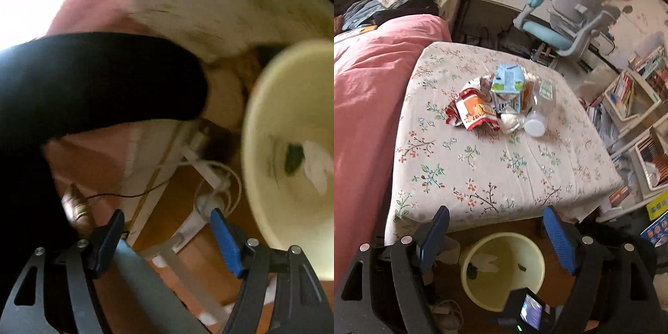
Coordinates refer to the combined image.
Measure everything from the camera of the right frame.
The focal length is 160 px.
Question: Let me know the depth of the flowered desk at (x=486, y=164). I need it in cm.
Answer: ~22.5 centimeters

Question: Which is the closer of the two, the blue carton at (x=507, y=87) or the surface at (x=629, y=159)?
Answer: The blue carton at (x=507, y=87)

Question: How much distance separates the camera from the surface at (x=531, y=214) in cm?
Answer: ~24.6 centimeters

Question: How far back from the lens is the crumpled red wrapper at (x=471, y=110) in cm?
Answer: ~22.9 centimeters

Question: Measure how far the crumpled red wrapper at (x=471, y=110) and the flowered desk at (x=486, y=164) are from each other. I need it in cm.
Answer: ~8.7 centimeters

